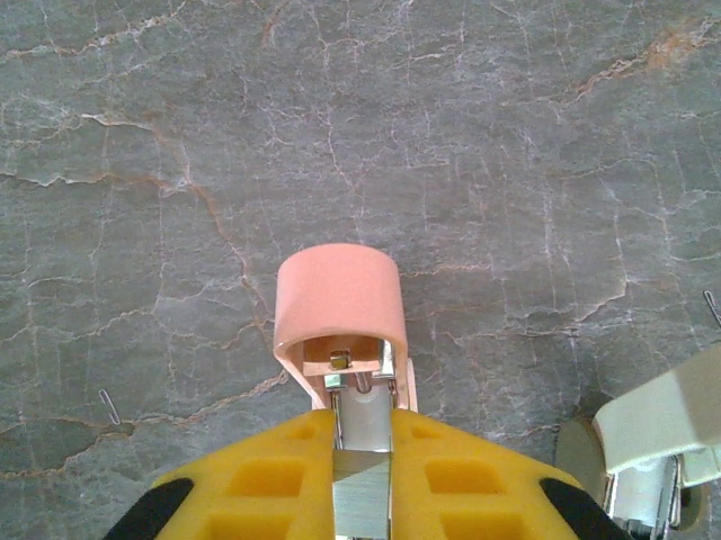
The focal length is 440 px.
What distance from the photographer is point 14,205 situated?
5.60 inches

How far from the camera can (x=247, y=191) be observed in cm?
13.9

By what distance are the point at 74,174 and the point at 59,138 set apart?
13mm

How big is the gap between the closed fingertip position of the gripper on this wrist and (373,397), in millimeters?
9

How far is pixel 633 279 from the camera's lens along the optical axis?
0.437 ft

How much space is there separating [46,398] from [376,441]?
11.3 cm

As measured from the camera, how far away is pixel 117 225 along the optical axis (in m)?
0.141

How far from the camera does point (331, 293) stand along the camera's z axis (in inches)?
2.94

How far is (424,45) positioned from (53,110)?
4.78 inches

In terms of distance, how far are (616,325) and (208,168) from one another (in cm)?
13.6

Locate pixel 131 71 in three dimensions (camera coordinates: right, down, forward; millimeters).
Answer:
(-76, -63, 141)

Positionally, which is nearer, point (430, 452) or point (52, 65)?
point (430, 452)

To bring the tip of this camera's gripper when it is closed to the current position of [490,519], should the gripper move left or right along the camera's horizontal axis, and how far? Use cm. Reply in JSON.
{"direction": "right", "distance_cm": 1.7}

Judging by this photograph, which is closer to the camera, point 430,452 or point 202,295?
point 430,452

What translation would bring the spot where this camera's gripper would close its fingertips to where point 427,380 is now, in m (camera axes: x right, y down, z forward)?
(0.019, 0.000, 0.042)

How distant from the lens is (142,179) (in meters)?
0.140

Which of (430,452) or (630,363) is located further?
(630,363)

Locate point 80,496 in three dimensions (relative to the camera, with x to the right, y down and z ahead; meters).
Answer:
(-0.091, 0.074, 0.140)

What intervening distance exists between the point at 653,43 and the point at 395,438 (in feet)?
0.463

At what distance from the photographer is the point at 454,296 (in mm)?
136

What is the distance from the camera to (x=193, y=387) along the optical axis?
0.456ft

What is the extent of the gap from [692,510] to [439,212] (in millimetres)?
101

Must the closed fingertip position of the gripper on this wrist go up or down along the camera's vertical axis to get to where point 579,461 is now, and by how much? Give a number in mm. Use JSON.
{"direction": "down", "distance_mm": 18}

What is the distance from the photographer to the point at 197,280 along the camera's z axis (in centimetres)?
13.9

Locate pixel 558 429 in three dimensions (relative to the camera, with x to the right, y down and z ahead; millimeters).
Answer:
(59, 50, 134)
